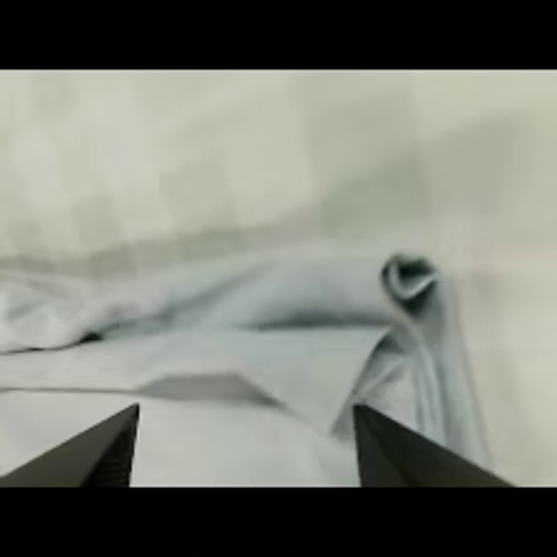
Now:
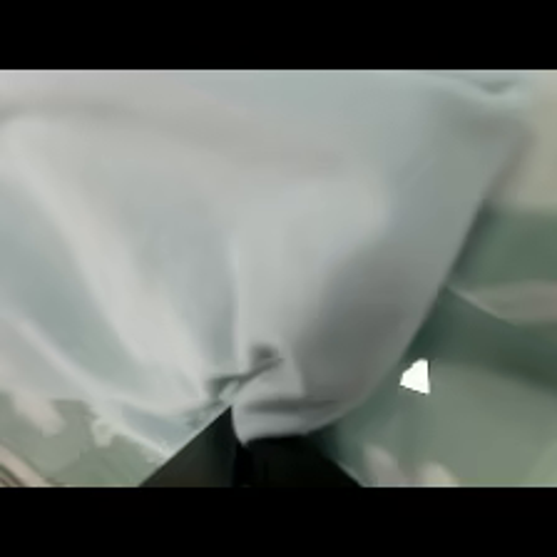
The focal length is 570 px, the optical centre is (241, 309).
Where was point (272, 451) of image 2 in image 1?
on the gripper
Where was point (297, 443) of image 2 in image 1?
on the gripper
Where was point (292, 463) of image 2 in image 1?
on the gripper
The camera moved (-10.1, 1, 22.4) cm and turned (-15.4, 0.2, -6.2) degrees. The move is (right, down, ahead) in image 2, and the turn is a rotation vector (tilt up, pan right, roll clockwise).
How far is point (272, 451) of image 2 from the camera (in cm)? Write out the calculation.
In image 1: it moves with the camera, so can't triangulate
Estimated depth: about 15.4 cm
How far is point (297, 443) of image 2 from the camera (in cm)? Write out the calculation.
In image 1: it moves with the camera, so can't triangulate
Estimated depth: about 15.8 cm
